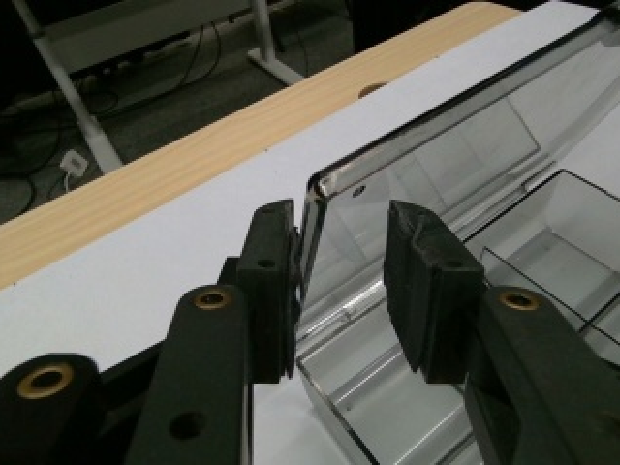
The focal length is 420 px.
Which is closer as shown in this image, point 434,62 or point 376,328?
point 376,328

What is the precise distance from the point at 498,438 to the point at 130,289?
243mm

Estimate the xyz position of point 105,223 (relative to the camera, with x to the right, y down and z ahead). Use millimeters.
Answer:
(-163, -7, 334)

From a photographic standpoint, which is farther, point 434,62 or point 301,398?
point 434,62

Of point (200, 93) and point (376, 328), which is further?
point (200, 93)

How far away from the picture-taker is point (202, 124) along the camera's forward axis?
60.76 inches

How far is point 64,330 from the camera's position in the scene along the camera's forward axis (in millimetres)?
246

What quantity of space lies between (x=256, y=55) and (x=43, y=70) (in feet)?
2.900

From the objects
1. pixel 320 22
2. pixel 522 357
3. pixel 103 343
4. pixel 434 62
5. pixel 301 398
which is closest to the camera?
pixel 522 357

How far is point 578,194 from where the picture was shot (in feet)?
0.749

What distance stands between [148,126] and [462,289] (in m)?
1.672

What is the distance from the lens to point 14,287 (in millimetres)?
271

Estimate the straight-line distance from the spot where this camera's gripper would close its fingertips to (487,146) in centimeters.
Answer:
7.0

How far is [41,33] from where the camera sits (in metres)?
1.221

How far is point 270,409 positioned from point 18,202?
1.472m

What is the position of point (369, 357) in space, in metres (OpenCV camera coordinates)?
(0.031, 0.064, 0.216)

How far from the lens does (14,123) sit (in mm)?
1663

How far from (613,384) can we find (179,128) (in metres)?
1.623

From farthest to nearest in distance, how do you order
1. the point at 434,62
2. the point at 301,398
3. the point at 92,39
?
the point at 92,39 > the point at 434,62 > the point at 301,398

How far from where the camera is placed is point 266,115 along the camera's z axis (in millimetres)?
414

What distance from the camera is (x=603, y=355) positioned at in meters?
0.205

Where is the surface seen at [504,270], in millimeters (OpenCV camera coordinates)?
(103, 20, 221)

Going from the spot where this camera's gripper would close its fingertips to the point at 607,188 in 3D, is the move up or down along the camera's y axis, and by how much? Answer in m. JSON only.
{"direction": "up", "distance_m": 0.036}

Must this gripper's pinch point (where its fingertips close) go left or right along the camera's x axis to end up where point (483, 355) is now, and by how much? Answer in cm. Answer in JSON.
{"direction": "right", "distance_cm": 1.8}

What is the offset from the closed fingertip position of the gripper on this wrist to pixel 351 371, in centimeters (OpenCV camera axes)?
(1.0, 6.4, 10.0)

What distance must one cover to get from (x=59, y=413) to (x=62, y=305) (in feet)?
0.795

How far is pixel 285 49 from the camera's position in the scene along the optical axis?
187.9 centimetres
